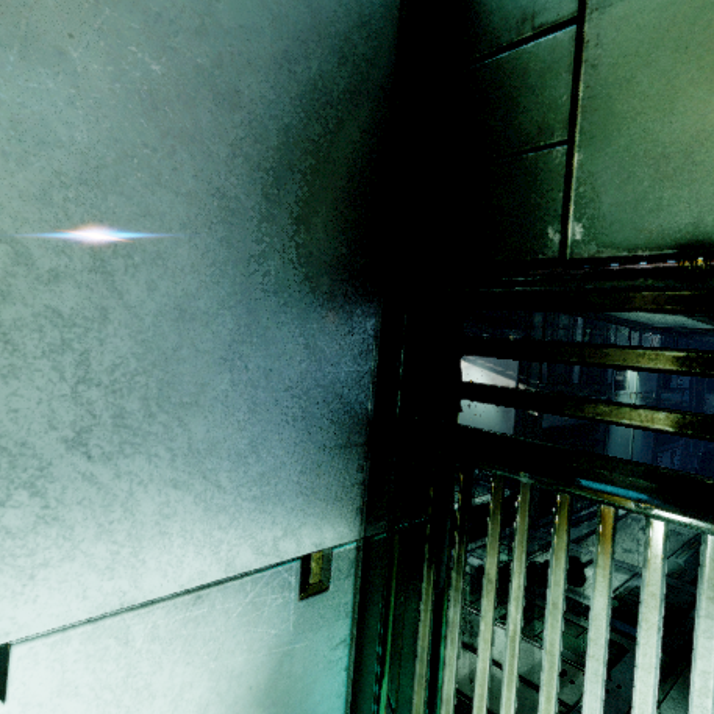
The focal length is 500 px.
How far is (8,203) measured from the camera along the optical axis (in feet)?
4.09

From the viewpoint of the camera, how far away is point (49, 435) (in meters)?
1.35

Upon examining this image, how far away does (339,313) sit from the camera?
1925 millimetres

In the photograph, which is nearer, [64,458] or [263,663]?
[64,458]

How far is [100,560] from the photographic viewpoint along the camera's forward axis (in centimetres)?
145

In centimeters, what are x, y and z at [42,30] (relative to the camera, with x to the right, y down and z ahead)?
(-76, -80, 125)

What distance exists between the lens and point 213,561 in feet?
5.49

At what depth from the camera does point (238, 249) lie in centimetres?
163

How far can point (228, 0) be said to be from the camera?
1540 millimetres

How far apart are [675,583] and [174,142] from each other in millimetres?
9295

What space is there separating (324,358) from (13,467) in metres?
0.97

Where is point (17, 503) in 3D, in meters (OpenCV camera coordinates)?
(-0.83, 0.36, 1.32)

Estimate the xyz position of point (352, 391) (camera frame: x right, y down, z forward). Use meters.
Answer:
(-0.01, 0.13, 2.00)

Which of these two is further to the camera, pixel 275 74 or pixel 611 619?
pixel 611 619

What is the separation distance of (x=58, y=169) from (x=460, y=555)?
190cm

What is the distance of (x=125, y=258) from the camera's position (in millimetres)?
1421

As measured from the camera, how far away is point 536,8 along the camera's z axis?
176 centimetres

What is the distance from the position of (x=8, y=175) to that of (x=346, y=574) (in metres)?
1.72

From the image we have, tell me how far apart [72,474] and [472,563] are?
7733 millimetres

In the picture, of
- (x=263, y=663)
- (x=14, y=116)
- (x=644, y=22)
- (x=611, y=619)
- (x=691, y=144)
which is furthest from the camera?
(x=611, y=619)

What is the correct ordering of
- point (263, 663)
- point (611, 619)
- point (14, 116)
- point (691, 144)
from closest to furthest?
point (14, 116) < point (691, 144) < point (263, 663) < point (611, 619)

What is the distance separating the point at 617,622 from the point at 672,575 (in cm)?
242

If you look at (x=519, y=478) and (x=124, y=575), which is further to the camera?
(x=519, y=478)
